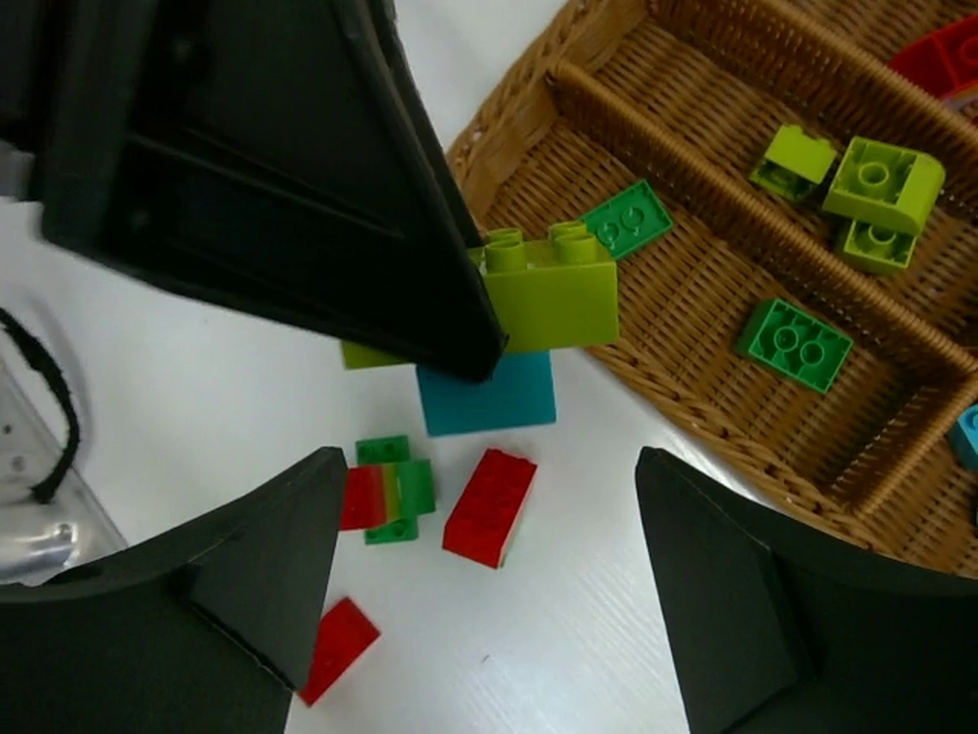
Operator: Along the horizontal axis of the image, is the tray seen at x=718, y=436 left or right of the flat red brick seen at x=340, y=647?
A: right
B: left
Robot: A
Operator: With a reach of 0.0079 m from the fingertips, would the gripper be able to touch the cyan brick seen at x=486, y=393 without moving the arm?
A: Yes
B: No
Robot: B
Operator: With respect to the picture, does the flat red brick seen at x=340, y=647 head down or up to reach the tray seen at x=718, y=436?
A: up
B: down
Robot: A
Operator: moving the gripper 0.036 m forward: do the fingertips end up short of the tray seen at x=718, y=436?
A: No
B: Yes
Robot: B
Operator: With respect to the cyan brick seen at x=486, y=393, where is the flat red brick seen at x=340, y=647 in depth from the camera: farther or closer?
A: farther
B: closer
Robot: A
